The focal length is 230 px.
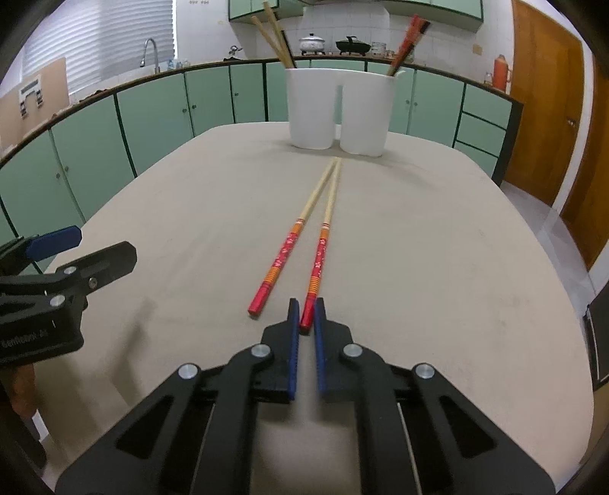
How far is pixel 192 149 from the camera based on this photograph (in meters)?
0.356

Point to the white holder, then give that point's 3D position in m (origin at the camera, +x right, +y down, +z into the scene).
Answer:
(366, 114), at (0.080, -0.178, 0.264)

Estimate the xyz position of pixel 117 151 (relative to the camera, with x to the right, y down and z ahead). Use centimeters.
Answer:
(-108.2, -56.5, 92.7)

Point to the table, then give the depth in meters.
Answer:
[438,248], 0.170 meters

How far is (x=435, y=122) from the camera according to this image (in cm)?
130.0

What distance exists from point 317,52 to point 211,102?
105.5cm

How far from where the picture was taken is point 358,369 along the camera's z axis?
7.2cm

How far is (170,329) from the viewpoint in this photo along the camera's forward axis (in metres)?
0.119

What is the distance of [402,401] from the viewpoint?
0.211ft

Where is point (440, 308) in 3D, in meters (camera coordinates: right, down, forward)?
(0.087, 0.038, 0.129)

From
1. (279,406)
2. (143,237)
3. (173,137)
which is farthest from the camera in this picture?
(173,137)

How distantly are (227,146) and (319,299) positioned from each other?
329mm

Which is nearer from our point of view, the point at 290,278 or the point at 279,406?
the point at 279,406

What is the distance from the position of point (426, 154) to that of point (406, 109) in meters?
1.430

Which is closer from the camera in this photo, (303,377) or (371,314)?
(303,377)

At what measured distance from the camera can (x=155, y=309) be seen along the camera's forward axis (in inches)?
5.05

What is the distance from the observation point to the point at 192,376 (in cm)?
6.4

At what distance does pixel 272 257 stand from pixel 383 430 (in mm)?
133

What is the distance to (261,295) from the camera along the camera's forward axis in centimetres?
13.4
